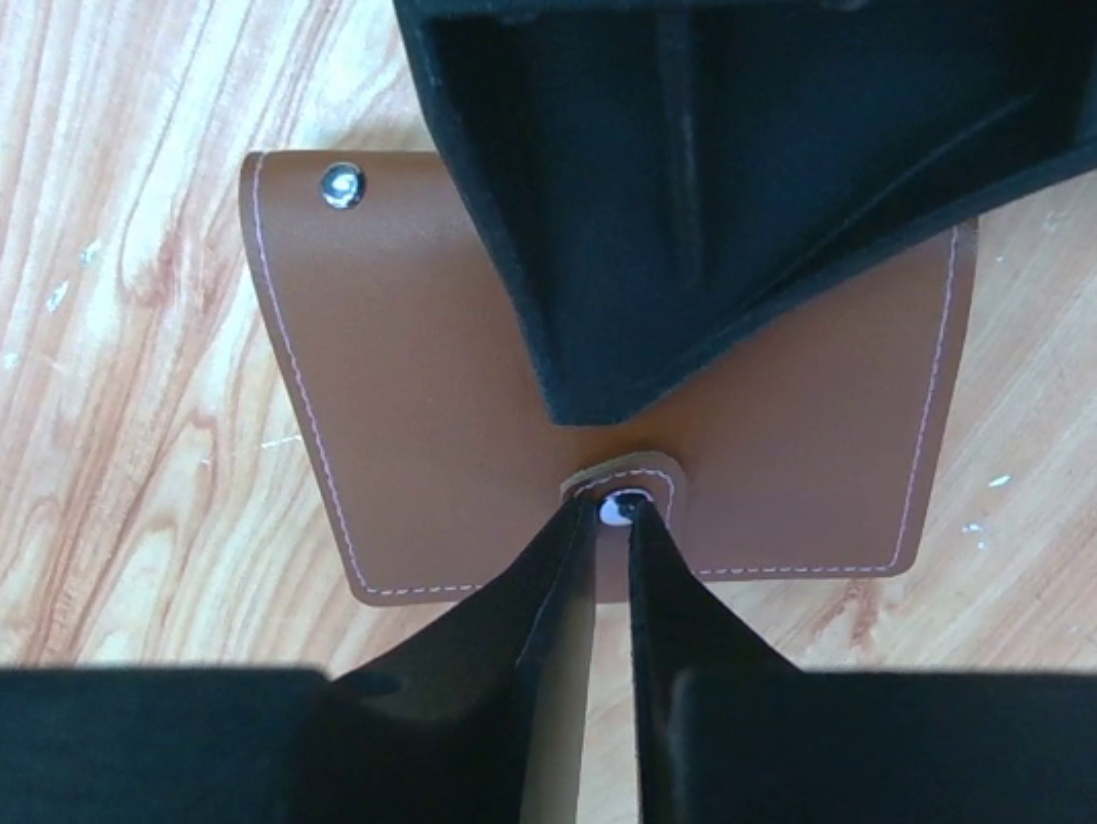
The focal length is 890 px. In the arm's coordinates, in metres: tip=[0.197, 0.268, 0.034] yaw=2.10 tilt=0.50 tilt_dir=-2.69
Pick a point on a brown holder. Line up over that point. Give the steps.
Brown holder: pixel (781, 457)
Going straight down, the gripper lands at: (607, 469)
Gap right in the picture ~ 0.029 m
Gap up in the picture ~ 0.010 m
Picture right, in the arm's axes = (cos(yaw), sin(yaw)) = (cos(2.10), sin(2.10)) = (-0.505, 0.863)
Picture up, in the arm's axes = (-sin(yaw), cos(yaw)) = (-0.863, -0.505)
Move = gap right * picture right + gap up * picture up = 0.029 * (-0.505, 0.863) + 0.010 * (-0.863, -0.505) = (-0.023, 0.020) m
Goal = tip + move = (0.197, 0.268) + (-0.023, 0.020) = (0.174, 0.288) m
Length of the move = sqrt((-0.023)**2 + 0.020**2) = 0.030 m
Lined up already (within 0.02 m)? 0.030 >= 0.02, so no
